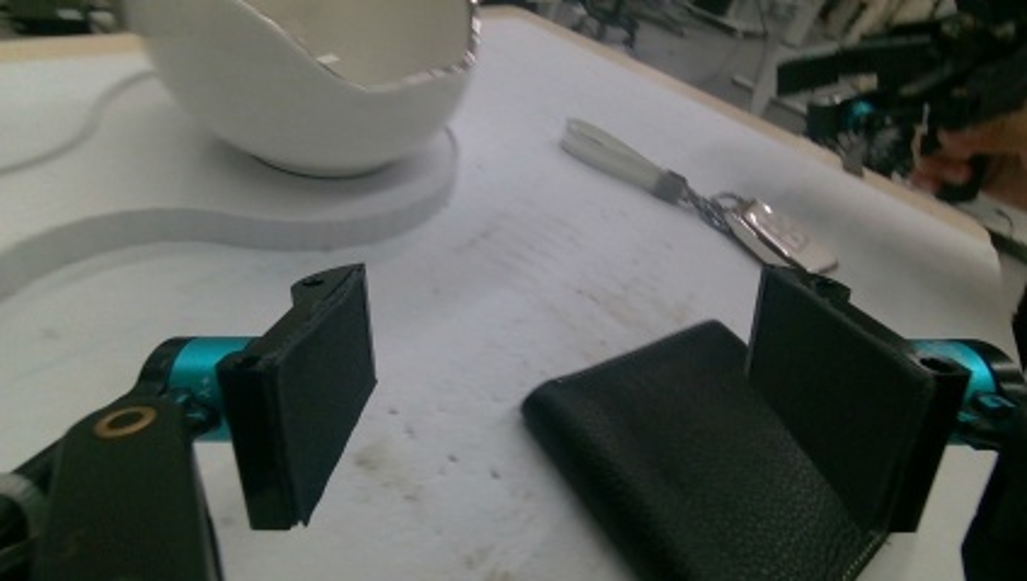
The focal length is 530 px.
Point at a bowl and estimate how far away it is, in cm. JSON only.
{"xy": [323, 81], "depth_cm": 18.2}
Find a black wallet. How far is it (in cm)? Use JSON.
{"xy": [747, 456], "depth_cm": 17.7}
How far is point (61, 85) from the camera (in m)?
0.264
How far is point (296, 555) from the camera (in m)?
0.135
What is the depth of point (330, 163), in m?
0.217
